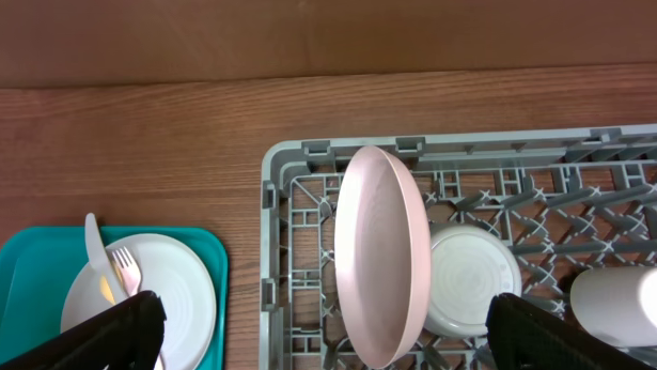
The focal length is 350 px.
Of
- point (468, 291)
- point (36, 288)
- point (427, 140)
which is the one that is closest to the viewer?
point (468, 291)

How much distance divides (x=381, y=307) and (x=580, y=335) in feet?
0.866

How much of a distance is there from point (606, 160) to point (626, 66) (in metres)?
0.151

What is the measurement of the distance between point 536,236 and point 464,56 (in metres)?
0.239

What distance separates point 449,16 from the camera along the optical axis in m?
0.376

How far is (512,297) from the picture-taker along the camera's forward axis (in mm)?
87

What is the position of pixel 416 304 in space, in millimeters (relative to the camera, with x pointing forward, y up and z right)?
(222, -76, 56)

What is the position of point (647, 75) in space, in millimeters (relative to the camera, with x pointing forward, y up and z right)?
(455, 144, 419)

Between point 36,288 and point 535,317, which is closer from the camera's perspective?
point 535,317

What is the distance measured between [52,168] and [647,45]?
2.601 ft

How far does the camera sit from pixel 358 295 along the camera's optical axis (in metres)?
0.353

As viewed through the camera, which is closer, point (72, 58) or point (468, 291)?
point (468, 291)

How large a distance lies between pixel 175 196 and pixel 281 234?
15.5 centimetres

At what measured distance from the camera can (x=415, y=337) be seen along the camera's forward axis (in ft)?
0.772

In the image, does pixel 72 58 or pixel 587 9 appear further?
pixel 72 58

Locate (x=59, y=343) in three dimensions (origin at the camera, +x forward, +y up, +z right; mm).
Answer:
(63, -29, -50)

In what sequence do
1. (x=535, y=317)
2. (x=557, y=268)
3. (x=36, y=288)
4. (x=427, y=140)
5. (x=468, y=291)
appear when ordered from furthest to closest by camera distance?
(x=36, y=288) > (x=557, y=268) > (x=427, y=140) > (x=468, y=291) > (x=535, y=317)

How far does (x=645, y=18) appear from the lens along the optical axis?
37.9 centimetres

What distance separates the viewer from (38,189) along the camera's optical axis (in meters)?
0.475

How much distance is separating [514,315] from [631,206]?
1.465 feet

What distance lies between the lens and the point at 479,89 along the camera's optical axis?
1.530 feet

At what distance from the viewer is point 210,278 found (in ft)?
1.364

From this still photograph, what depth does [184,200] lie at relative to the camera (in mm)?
456
